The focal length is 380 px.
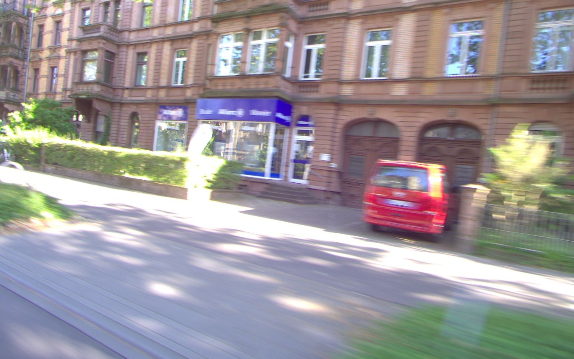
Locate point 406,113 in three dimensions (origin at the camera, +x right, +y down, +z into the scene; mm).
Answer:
(4925, -2611, 15567)

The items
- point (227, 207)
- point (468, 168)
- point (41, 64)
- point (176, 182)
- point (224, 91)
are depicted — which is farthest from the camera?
point (41, 64)

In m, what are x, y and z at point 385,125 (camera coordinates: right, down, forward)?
(4.35, -2.28, 16.72)

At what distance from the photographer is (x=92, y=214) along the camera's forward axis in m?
8.55

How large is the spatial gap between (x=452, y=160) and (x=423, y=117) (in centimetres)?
203

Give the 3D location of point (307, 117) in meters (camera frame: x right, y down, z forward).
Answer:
(0.98, -2.84, 17.98)

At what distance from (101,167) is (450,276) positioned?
15102 mm

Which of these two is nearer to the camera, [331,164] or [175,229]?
[175,229]

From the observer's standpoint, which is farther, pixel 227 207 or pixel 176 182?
pixel 176 182

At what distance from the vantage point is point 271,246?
23.5 ft

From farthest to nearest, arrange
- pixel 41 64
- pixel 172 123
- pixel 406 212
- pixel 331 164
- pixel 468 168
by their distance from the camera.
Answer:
1. pixel 41 64
2. pixel 172 123
3. pixel 331 164
4. pixel 468 168
5. pixel 406 212

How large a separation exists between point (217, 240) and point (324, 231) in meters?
3.40

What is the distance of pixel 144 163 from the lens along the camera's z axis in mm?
14398

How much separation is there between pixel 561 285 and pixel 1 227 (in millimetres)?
9515

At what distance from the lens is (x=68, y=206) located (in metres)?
9.23

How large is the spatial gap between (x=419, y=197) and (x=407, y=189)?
0.33 metres

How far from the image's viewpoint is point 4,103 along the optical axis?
3303 centimetres

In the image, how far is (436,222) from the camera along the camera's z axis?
30.6 feet

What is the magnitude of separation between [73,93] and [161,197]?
687 inches

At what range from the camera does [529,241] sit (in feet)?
28.1

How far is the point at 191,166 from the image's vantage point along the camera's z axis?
1327 centimetres

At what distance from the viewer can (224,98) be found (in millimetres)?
18537

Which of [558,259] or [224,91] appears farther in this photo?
[224,91]
